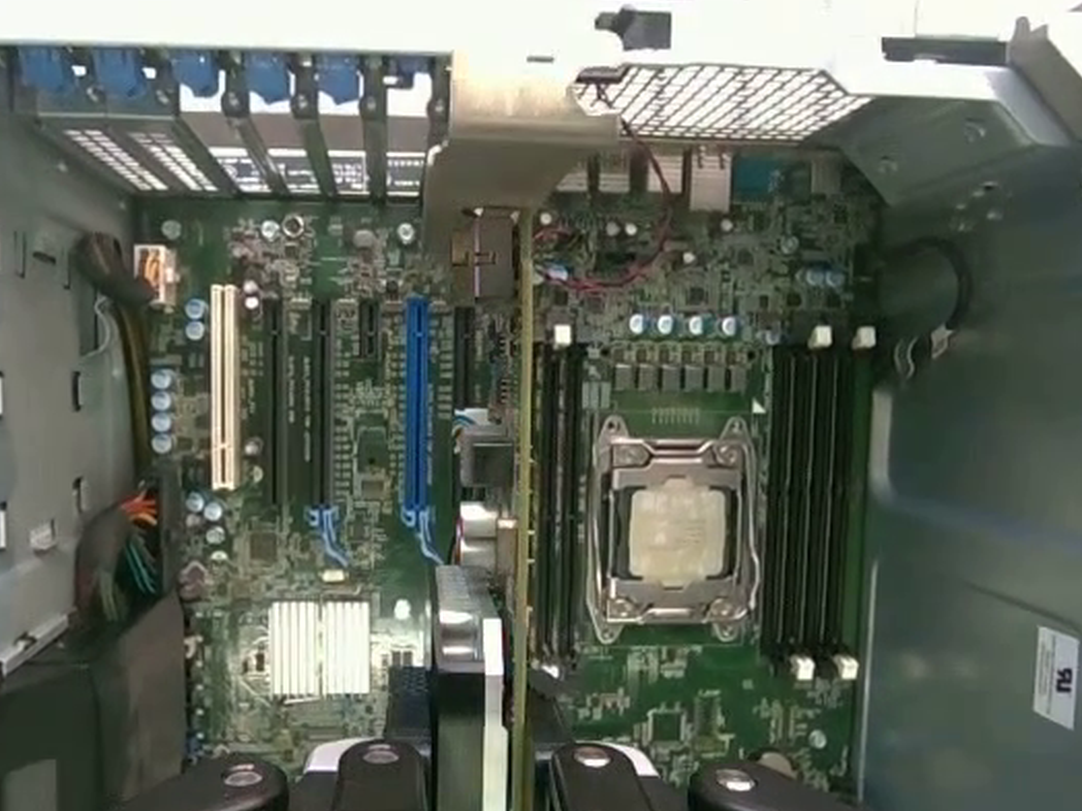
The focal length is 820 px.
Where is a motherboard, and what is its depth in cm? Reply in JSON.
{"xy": [323, 646], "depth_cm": 35.9}
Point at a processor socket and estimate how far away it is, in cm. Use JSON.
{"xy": [678, 533], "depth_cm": 36.0}
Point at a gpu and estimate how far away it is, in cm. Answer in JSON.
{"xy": [475, 704], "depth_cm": 12.2}
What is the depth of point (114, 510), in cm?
30.3
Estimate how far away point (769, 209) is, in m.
0.359
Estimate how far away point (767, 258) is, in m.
0.361
